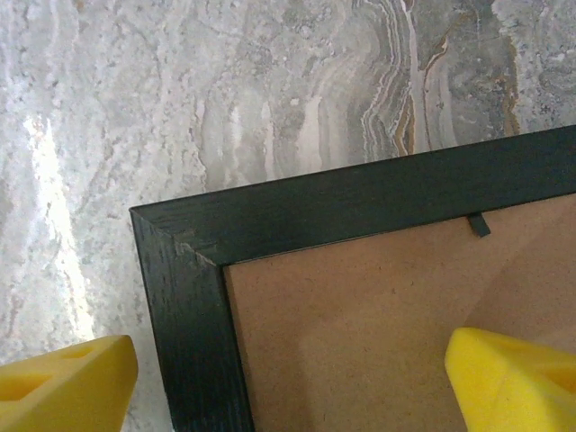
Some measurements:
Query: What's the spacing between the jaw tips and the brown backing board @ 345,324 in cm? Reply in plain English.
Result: Measured at the fingertips, my distance to the brown backing board @ 345,324 is 1.7 cm.
